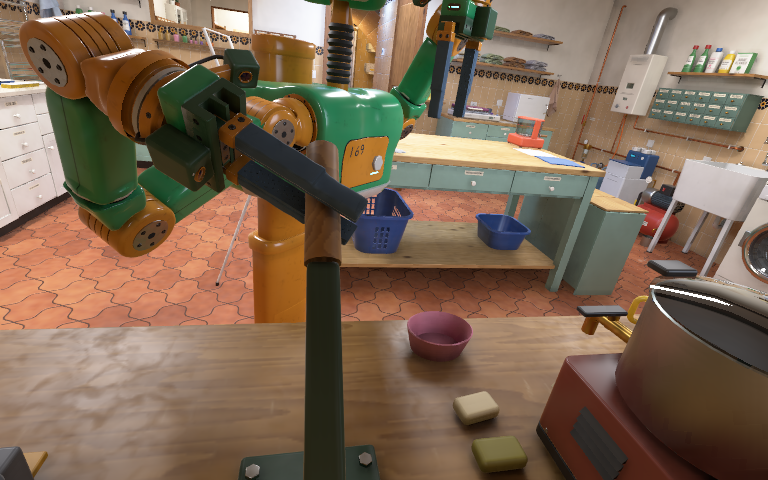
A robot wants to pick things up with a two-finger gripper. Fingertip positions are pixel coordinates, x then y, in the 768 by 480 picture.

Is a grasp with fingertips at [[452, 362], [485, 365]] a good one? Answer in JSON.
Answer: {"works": false, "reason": "finger_hits_object"}

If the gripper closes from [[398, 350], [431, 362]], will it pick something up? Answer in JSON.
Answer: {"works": false, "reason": "finger_hits_object"}

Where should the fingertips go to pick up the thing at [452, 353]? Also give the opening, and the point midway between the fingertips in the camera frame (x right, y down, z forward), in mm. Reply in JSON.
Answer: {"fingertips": [[405, 330], [452, 364]], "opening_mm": 90, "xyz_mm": [64, 157, 541]}

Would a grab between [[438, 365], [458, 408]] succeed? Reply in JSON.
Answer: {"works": false, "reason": "finger_hits_object"}

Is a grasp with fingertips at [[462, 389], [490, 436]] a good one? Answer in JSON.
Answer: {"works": true}

